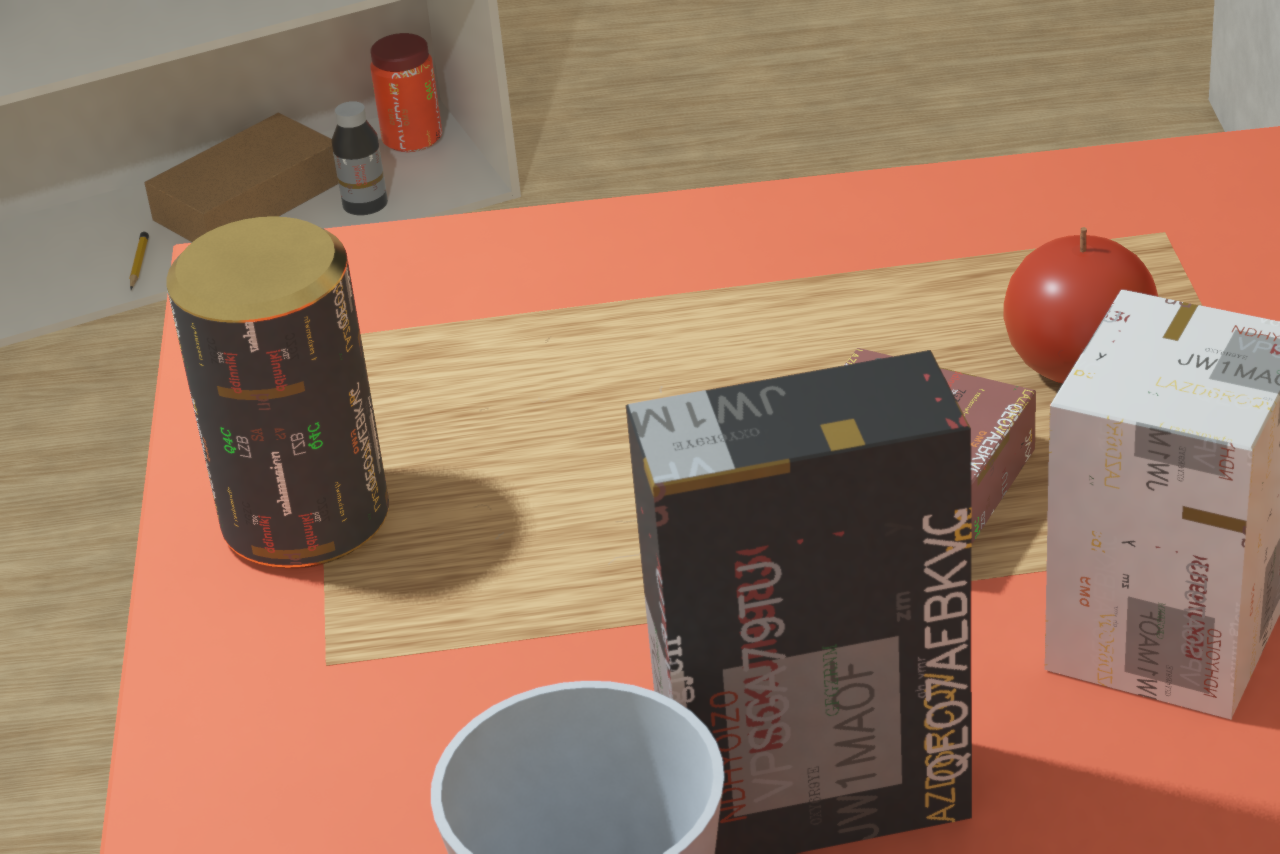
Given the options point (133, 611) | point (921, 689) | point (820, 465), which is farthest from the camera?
point (133, 611)

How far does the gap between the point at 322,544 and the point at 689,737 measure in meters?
0.25

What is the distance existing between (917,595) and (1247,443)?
4.67 inches

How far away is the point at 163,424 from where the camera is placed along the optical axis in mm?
1084

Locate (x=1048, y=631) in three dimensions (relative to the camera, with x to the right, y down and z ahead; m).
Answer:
(0.142, 0.071, 0.911)

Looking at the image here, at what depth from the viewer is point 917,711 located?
0.83 metres

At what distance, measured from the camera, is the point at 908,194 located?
3.875 feet

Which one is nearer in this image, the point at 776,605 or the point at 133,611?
the point at 776,605

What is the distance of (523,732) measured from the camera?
2.644 ft

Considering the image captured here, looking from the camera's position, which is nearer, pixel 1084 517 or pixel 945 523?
pixel 945 523

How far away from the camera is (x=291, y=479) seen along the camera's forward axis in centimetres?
97.0

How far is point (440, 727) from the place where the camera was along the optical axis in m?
0.92

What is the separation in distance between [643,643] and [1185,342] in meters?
0.22

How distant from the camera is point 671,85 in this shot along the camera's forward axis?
113.25 inches

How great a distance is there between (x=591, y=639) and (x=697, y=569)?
0.18 meters

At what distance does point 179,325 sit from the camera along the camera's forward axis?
0.95 metres

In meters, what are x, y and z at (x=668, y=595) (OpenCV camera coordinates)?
(0.009, 0.051, 0.786)
